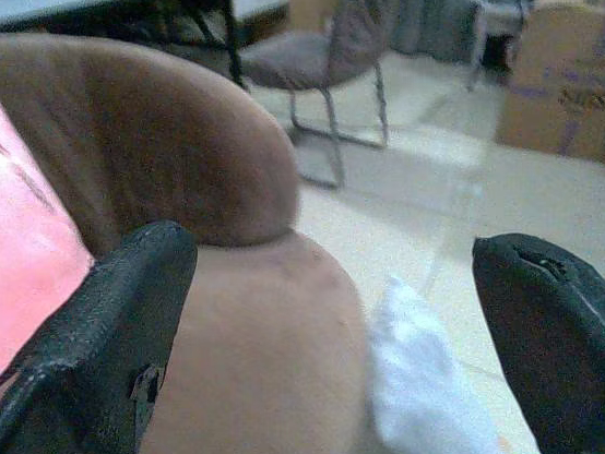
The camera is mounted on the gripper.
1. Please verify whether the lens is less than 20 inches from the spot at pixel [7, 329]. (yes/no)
yes
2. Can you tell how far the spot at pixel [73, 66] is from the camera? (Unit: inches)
26.0
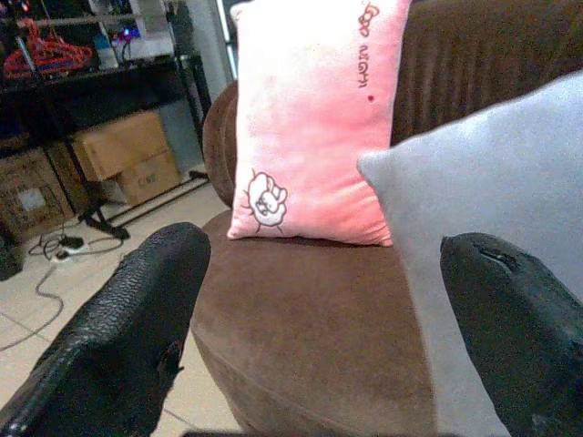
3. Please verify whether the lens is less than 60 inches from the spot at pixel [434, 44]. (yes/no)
yes
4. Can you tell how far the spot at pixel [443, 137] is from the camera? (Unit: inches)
10.2
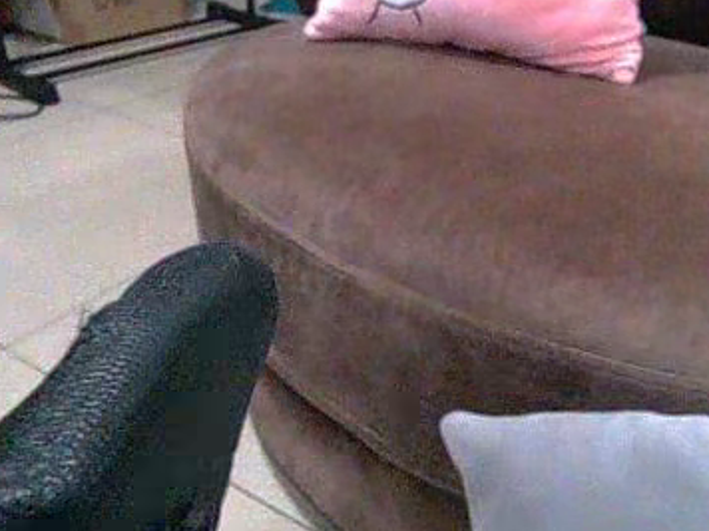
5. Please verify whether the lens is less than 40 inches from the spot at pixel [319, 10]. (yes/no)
yes
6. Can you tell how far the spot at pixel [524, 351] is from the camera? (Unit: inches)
17.2
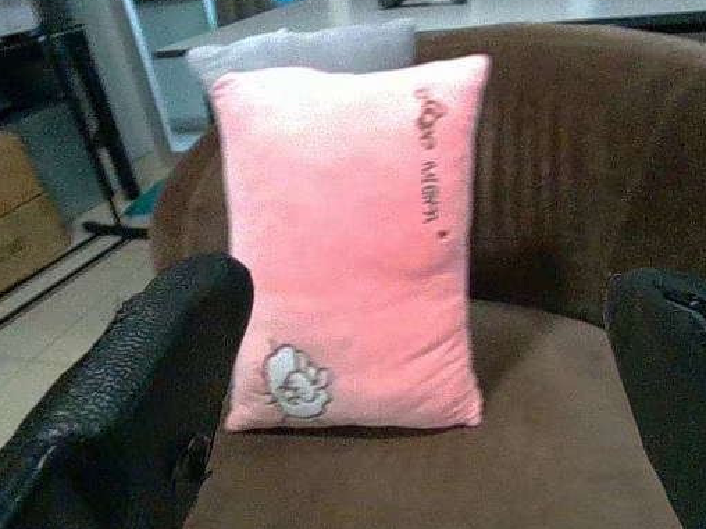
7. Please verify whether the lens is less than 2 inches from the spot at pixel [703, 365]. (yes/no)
no
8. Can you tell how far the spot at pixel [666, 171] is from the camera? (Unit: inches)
24.3
